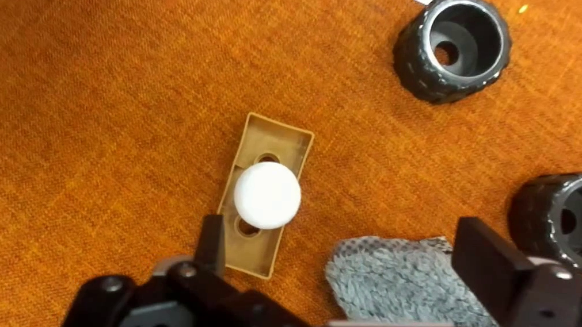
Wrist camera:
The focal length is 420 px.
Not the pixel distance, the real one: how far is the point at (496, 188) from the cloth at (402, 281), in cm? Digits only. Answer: 10.2
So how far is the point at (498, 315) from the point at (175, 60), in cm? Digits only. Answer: 21.5
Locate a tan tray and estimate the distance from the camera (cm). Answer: (252, 256), 24.8 centimeters
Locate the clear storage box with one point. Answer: not visible
